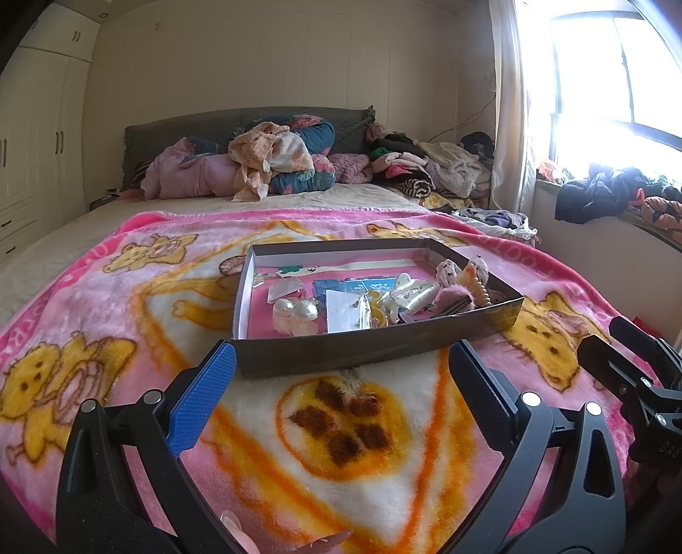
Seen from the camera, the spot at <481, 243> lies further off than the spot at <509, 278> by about 0.14 metres.
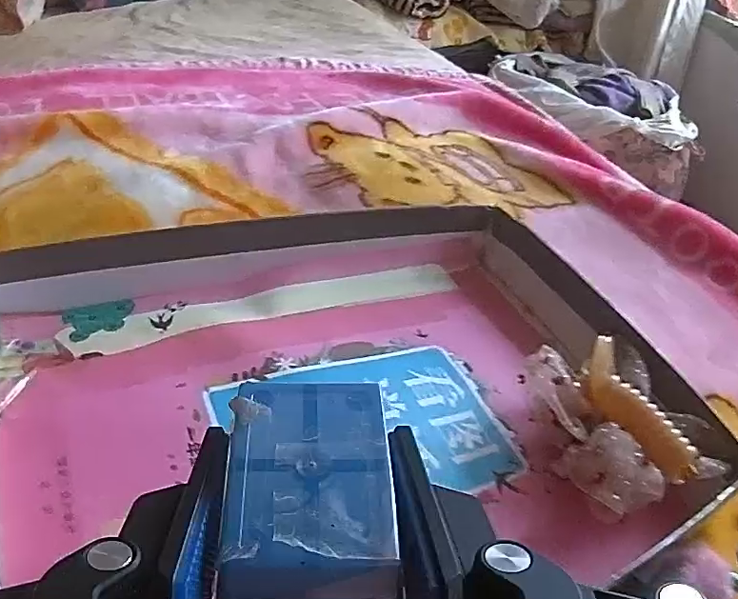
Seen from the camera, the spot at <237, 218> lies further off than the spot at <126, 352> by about 0.12 metres.
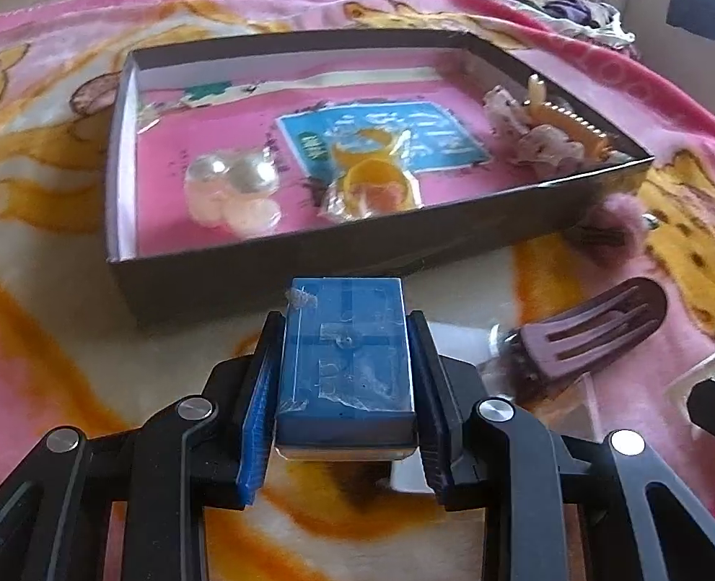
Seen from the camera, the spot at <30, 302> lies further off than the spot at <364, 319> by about 0.05 metres.
